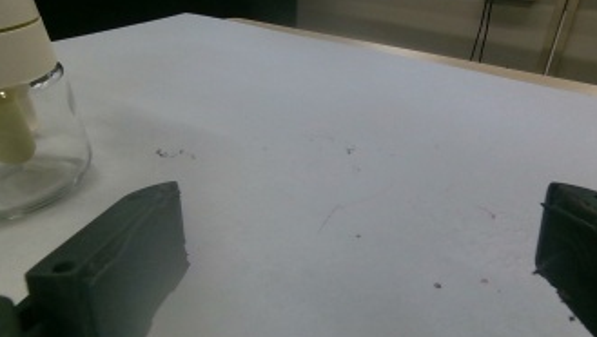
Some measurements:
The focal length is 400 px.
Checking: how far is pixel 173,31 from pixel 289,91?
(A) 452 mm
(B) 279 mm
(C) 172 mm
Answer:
B
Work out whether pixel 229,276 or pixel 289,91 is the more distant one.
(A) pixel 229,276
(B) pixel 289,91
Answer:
B
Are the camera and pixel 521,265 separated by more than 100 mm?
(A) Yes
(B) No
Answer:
A
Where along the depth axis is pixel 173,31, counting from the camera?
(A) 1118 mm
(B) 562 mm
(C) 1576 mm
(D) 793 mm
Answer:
B
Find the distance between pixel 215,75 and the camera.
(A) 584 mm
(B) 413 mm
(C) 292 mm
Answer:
B
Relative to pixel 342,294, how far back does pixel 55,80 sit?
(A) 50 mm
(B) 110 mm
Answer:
A
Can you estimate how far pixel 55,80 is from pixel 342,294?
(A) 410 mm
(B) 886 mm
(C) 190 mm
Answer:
C
